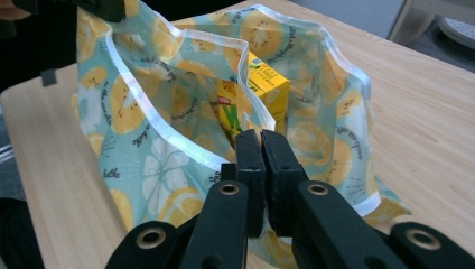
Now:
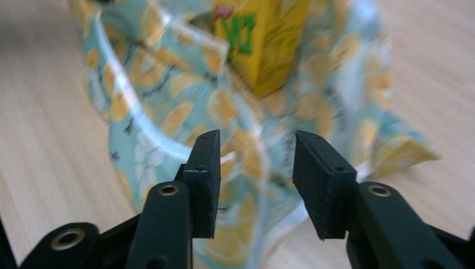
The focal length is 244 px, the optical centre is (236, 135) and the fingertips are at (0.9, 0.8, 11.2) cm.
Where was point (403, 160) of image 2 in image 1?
[383, 215]
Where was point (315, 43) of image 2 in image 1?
[301, 113]
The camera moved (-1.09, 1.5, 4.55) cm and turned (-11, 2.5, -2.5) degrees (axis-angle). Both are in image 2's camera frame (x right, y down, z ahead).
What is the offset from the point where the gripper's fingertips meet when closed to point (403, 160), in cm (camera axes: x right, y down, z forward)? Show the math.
Match in image 1: (383, 215)
Lens distortion: small
With the camera's turn undone = (383, 215) rotated by (11, -2.5, 2.5) degrees = (360, 170)
Shift in x = 360 - 403 = -43 px
Pixels from centre = 360 - 236 = 124 px
Depth = (focal length * move right - pixels from centre * move ahead) / shift = (244 * (-1.09) - 124 * 4.55) / (-43) = (-265.96 - 564.2) / (-43) = -830.16 / (-43) = 19.3 cm
Right of the camera ~ 13.4 cm
Down from the camera ~ 2.1 cm
From the fingertips = (right, down, depth) - fingertips = (13.4, 2.1, 19.3) - (0.9, 0.8, 11.2) = (12.5, 1.3, 8.1) cm
Would the fingertips close on that exact spot? no
